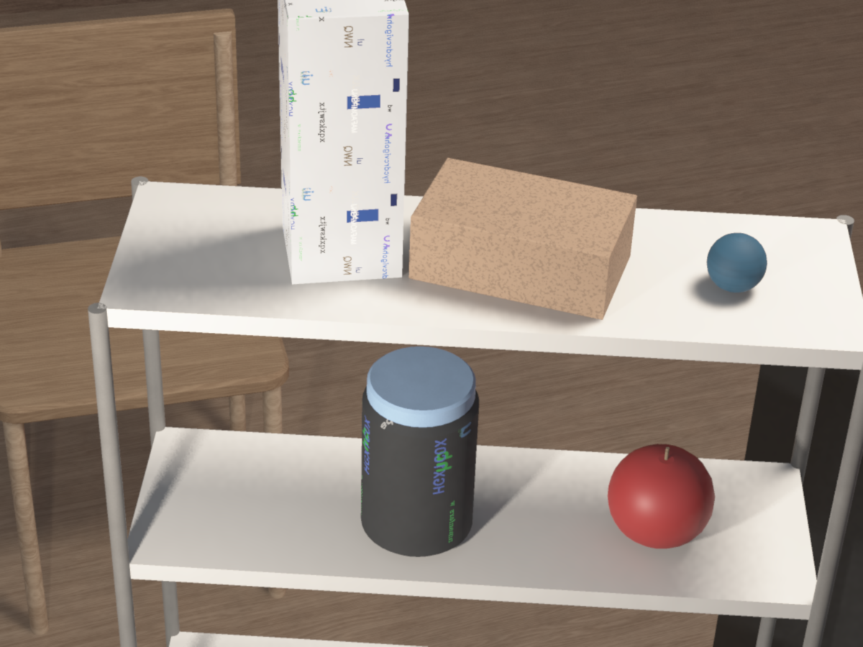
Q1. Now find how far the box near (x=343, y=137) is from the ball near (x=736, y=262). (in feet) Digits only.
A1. 0.9

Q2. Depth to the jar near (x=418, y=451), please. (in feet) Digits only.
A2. 4.3

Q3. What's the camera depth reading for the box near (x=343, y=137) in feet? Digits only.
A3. 3.9

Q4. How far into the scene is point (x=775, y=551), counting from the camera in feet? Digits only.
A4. 4.6

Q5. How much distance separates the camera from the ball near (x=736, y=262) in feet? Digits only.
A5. 4.1

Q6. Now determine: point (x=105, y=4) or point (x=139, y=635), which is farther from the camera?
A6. point (x=105, y=4)

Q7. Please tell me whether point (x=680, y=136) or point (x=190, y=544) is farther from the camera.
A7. point (x=680, y=136)

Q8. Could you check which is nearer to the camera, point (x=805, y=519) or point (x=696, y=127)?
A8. point (x=805, y=519)

